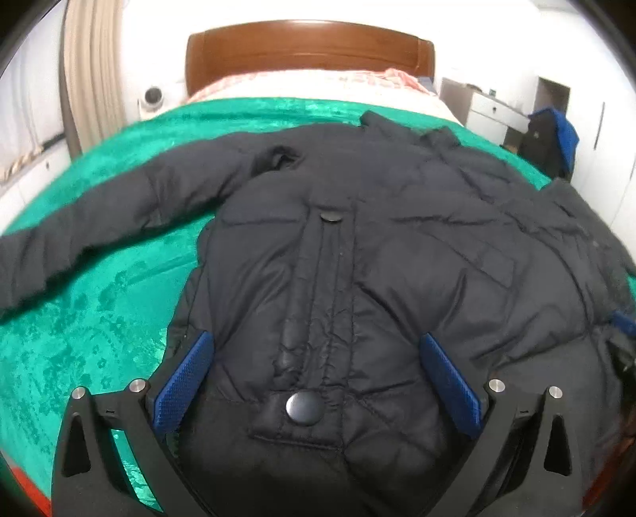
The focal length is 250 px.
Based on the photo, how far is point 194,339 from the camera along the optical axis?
0.301ft

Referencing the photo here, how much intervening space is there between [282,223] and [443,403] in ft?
0.439

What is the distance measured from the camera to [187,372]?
0.076 meters

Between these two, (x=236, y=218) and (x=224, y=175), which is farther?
(x=224, y=175)

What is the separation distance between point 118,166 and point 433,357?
1.699ft

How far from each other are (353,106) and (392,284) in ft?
2.861

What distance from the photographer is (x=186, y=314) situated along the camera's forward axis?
0.117 meters

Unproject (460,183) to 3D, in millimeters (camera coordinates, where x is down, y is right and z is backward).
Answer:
(-92, 169, -240)

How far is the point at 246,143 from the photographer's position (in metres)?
0.240

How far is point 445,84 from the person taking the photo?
4.313 feet

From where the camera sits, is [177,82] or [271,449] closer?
[271,449]

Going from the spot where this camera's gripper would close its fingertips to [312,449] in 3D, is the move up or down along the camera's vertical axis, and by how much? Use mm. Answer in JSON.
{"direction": "down", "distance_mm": 33}

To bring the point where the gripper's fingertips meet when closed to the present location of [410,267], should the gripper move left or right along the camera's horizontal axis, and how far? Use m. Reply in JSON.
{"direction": "right", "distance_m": 0.048}

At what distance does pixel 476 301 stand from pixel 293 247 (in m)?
0.101

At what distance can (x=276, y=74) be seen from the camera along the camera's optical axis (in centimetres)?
113.6

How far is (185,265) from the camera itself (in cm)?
15.3

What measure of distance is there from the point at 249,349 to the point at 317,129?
338 millimetres

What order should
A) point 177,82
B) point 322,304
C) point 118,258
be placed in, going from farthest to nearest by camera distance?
1. point 177,82
2. point 118,258
3. point 322,304

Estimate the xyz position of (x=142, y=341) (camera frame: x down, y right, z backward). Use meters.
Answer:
(0.046, -0.100, -0.113)

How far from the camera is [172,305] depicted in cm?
13.2

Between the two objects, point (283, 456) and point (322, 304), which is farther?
point (322, 304)

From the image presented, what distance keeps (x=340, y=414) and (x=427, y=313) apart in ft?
0.190

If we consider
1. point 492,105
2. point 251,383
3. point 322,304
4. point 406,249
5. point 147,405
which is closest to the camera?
point 147,405

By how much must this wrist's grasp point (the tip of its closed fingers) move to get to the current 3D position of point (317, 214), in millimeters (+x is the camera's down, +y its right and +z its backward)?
(-67, 2, -31)

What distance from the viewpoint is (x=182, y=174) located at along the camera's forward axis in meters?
0.198

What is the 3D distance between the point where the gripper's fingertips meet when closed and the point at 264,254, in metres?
0.048

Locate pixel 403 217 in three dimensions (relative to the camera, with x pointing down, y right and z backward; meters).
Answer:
(-0.030, 0.057, -0.151)
